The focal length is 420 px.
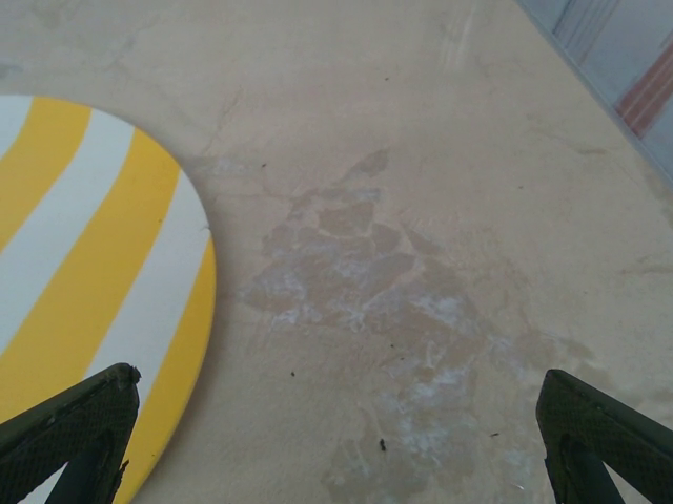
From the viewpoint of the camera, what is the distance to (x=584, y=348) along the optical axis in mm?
181

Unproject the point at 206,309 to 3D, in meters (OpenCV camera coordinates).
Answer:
(-0.053, 0.025, 0.171)

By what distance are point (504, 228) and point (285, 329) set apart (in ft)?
0.40

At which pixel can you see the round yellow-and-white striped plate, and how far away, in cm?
[96, 294], 17.8 cm

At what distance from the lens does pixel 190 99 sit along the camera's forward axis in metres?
0.25

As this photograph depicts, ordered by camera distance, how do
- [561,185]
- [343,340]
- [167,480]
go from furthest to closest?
[561,185], [343,340], [167,480]

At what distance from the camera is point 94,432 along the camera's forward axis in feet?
0.26

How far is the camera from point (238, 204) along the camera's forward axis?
0.21 metres

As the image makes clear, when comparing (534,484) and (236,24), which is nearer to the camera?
(534,484)

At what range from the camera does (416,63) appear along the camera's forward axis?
279 mm

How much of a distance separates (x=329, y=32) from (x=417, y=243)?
0.18 m

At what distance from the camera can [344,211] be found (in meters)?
0.21

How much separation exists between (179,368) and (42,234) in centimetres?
9.8

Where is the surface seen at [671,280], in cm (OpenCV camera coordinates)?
(16.4, 1.5, 20.0)

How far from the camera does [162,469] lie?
5.90 inches

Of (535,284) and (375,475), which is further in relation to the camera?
(535,284)

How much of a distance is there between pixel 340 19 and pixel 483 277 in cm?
22.0

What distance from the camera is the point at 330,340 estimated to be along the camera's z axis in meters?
0.18
